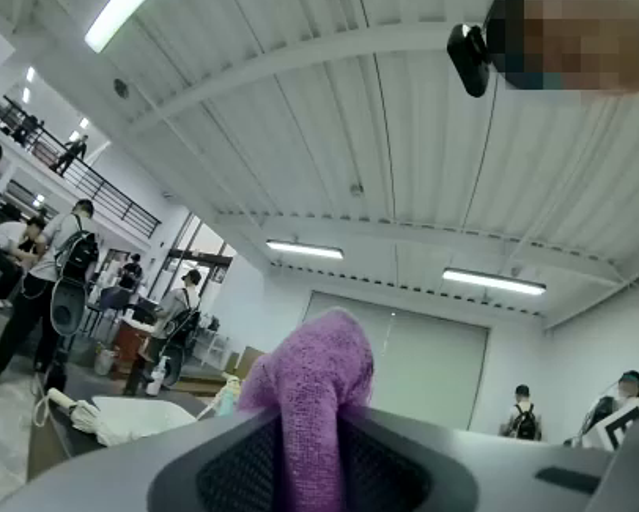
Which lies at the greater depth: the surface at (299, 185) or the cloth at (320, 441)?
surface at (299, 185)
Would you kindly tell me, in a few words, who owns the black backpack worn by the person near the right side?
Sorry, the photo can't show that.
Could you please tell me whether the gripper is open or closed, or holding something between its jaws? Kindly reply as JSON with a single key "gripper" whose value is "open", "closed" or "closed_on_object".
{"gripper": "closed_on_object"}
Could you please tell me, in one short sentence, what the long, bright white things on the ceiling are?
They are ceiling lights.
quick check: the surface at (446, 298) or the surface at (444, 397) closer to cam?
surface at (444, 397)
